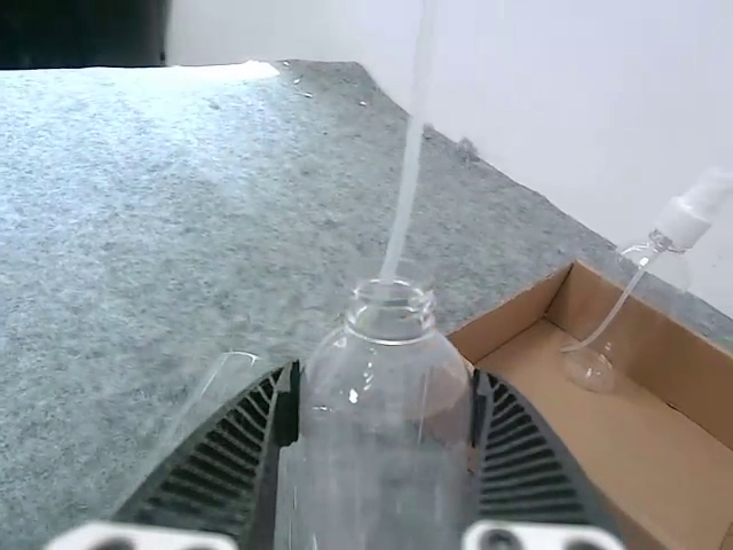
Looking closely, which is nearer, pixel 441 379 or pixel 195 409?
pixel 441 379

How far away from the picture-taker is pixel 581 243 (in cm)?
48.5

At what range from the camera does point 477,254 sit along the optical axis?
16.80 inches

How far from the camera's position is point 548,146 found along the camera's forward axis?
528mm

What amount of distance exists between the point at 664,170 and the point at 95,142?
0.486 metres

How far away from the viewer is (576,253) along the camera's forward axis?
46.9cm

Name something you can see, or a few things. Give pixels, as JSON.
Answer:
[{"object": "clear bottle", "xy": [384, 430]}]

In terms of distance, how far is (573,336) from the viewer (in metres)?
0.352

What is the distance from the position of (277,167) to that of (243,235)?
0.381 ft

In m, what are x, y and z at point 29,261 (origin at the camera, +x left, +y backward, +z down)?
(0.209, -0.310, -0.008)

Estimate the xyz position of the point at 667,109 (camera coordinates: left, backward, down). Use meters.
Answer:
(-0.244, -0.437, -0.140)

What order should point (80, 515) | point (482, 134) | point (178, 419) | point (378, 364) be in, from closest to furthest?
point (378, 364) < point (80, 515) < point (178, 419) < point (482, 134)

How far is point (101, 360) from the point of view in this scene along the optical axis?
265 mm

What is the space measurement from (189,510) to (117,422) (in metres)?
0.187

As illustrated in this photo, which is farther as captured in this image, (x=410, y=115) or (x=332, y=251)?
(x=410, y=115)

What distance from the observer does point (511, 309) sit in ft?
1.030

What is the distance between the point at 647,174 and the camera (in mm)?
461

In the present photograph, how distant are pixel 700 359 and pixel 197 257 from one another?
319 mm
